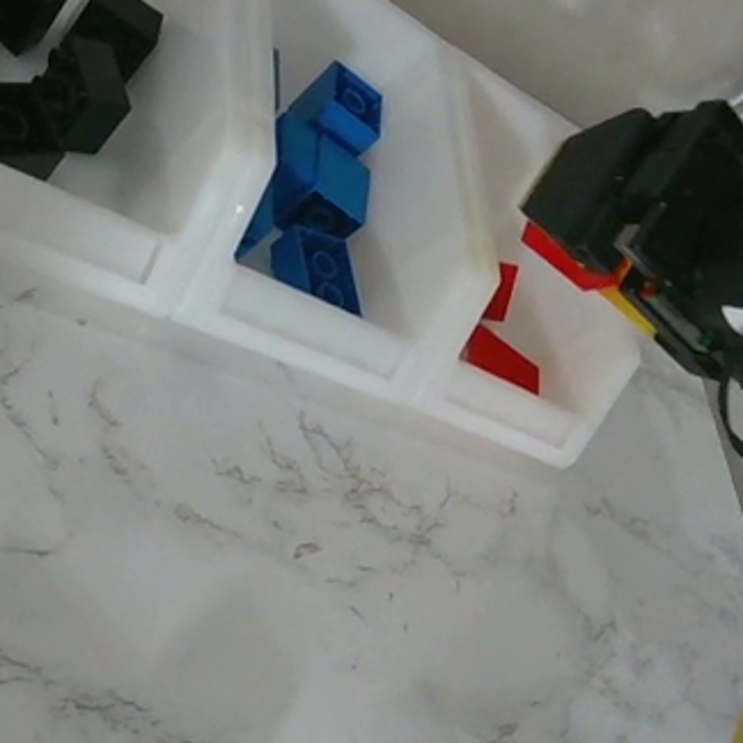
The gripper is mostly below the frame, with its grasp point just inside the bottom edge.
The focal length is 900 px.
* **gripper aim correction toward the blue brick near (342,102) (centimeters):** 2.7 right / 0.6 up
* **TCP lateral offset to the marble near (264,691) (centimeters):** 0.6 left
* **forward gap from fingertips along the gripper's axis to the blue brick near (342,102) (centimeters):** 38.7
* **fingertips to the marble near (264,691) along approach axis (centimeters):** 17.6
